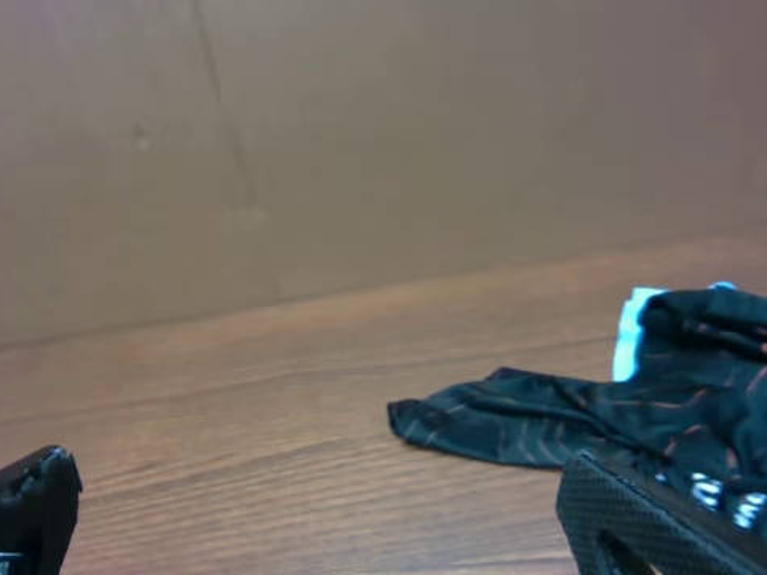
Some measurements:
**Question:** left or right of the gripper, the fabric at (718, 416)?
**Answer:** right

**Question:** how far do I still have to push forward to be even with the fabric at (718, 416)
(in millimetres) A rough figure will do. Leave out the unit.
**Answer:** 198

